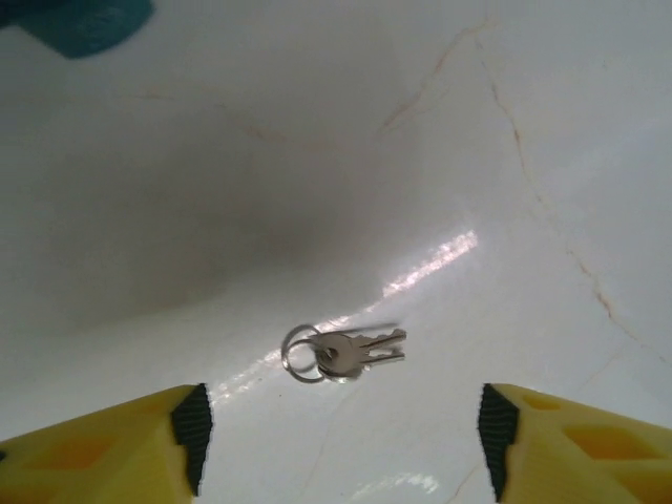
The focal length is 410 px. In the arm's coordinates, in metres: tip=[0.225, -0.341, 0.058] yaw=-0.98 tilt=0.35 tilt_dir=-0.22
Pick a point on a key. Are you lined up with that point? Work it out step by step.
Key: pixel (352, 352)
Spot straight below the gripper: (311, 338)
Error right in the image ~ 0.013 m
Error up in the image ~ -0.006 m
Image right, in the arm's axes = (cos(yaw), sin(yaw)) = (cos(-0.98), sin(-0.98)) = (0.557, -0.830)
Image up, in the arm's axes = (-sin(yaw), cos(yaw)) = (0.830, 0.557)
Move = error right * image right + error up * image up = 0.013 * (0.557, -0.830) + (-0.006) * (0.830, 0.557) = (0.002, -0.014) m
Target = tip + move = (0.225, -0.341) + (0.002, -0.014) = (0.227, -0.355) m
Distance to move = sqrt(0.002**2 + (-0.014)**2) = 0.014 m
Lined up (within 0.02 m)? 0.014 < 0.02, so yes
